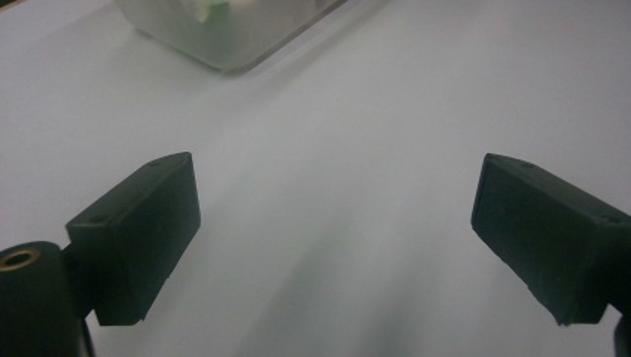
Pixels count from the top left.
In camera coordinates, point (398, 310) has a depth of 12.4 cm.
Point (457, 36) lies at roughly 23.4 cm from the camera.
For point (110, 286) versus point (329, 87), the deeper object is point (329, 87).
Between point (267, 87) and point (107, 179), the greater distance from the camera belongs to point (267, 87).
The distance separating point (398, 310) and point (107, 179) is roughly 15.8 cm.
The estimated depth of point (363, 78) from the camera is 21.0 cm.
